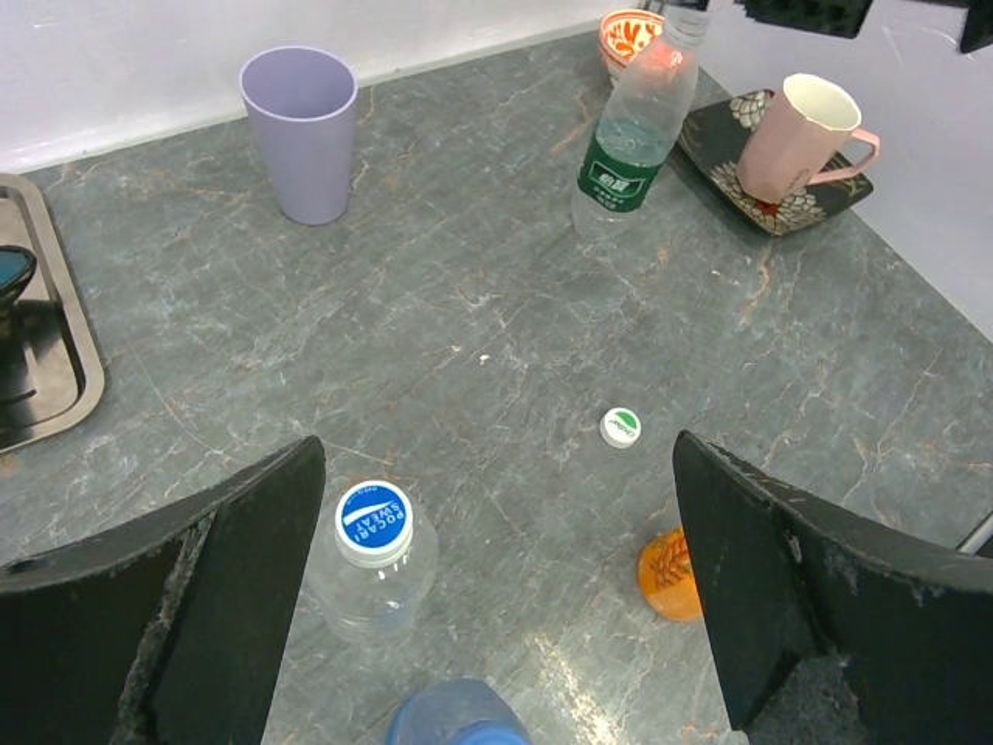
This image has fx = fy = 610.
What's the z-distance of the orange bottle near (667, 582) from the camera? Depth: 16.1 in.
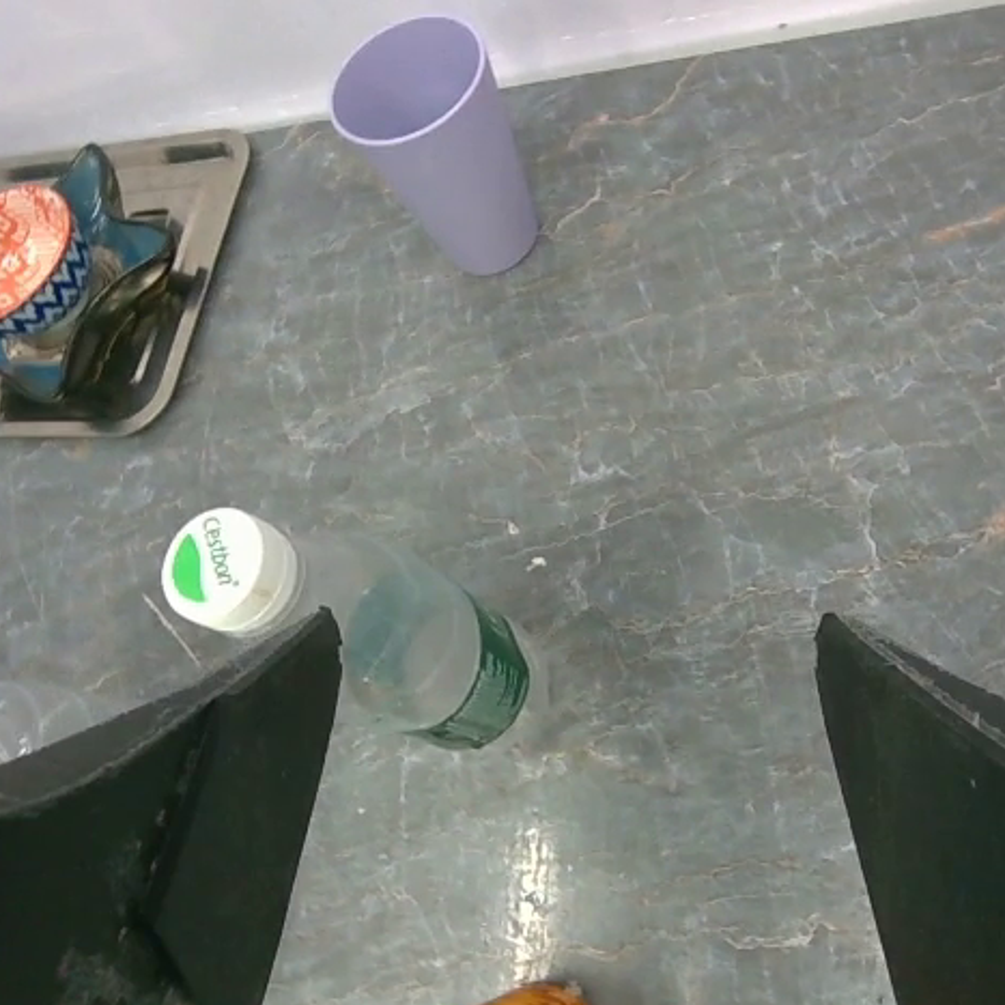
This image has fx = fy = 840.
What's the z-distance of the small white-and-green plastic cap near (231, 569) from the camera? Depth: 8.7 in.
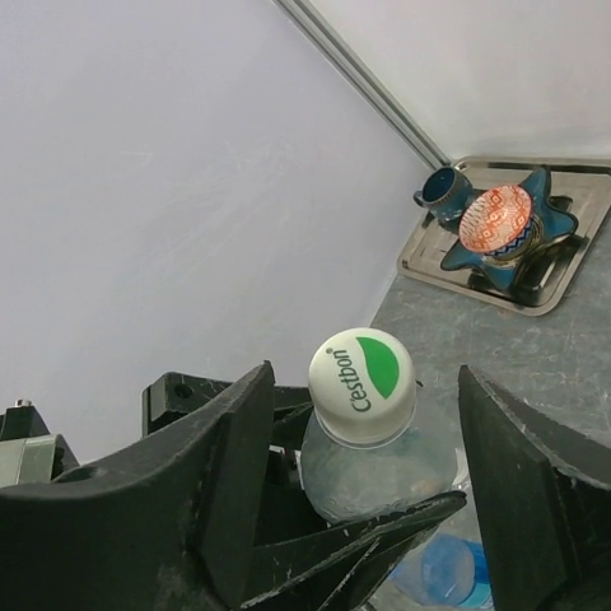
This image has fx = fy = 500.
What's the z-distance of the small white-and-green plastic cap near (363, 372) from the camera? Depth: 5.9 in.
